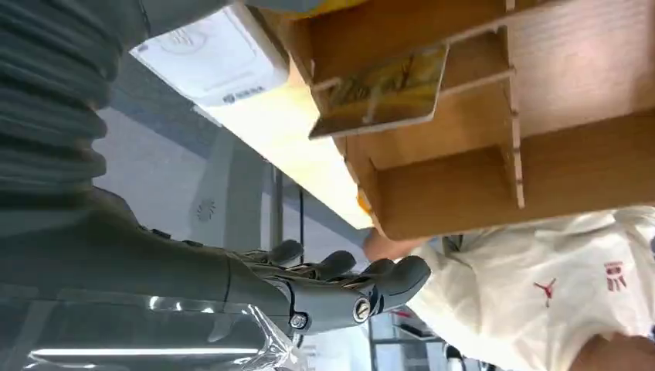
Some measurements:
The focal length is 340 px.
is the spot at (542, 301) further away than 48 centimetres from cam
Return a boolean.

true

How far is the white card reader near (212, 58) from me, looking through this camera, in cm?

about 21.9 centimetres

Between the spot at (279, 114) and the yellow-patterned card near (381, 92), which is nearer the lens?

the yellow-patterned card near (381, 92)

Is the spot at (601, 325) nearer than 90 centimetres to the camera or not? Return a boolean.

true

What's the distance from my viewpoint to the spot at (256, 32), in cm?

about 21.3 centimetres

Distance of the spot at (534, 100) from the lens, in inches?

about 8.3 inches

